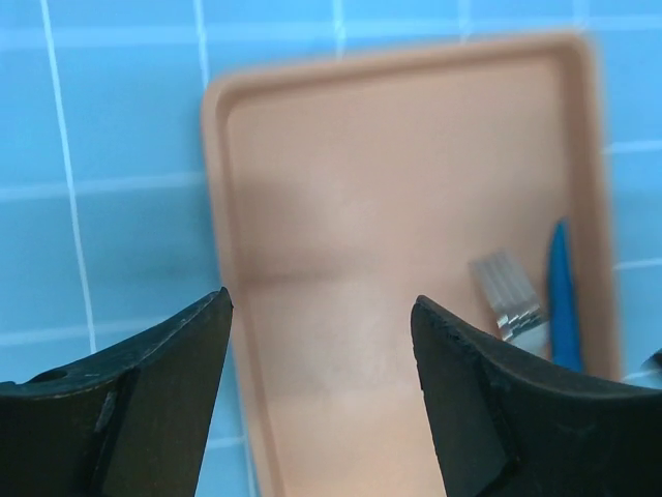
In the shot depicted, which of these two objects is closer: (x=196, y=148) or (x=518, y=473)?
(x=518, y=473)

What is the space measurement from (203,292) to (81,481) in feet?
0.599

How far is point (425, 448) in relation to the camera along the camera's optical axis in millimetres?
271

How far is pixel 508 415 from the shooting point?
0.232ft

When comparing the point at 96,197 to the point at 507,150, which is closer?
the point at 96,197

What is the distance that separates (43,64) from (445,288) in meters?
0.270

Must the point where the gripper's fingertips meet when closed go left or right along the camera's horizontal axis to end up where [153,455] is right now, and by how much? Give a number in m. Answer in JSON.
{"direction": "left", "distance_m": 0.034}

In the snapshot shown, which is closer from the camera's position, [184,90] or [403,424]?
[184,90]

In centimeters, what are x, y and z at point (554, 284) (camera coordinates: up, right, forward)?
(-2.1, 15.0, 26.0)

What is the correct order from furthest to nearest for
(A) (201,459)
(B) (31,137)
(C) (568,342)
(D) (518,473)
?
(C) (568,342) > (B) (31,137) > (A) (201,459) > (D) (518,473)

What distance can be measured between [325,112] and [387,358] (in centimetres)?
15.9

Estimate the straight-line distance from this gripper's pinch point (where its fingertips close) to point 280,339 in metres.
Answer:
0.110

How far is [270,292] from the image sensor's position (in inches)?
9.76

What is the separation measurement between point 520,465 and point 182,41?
9.96 inches

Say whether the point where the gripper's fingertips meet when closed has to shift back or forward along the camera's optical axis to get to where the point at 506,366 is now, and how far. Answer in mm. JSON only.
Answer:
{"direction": "back", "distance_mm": 67}

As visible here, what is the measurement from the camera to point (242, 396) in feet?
0.793

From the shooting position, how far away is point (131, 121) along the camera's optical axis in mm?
230

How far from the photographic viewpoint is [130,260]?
0.775 ft

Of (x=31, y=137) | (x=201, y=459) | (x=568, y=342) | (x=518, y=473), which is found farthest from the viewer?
(x=568, y=342)

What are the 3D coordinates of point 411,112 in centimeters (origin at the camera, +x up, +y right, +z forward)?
(8.6, 5.5, 25.2)

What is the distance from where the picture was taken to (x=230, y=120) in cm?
23.5

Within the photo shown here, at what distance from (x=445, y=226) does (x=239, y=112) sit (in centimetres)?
14.5

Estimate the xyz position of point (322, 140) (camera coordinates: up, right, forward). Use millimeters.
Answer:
(67, -1, 246)

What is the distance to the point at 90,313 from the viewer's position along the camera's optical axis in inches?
9.27

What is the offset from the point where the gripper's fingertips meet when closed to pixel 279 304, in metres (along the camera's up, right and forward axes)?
(-0.014, -0.025, 0.100)

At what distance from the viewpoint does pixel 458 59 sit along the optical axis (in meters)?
0.251

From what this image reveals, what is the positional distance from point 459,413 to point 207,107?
191 millimetres
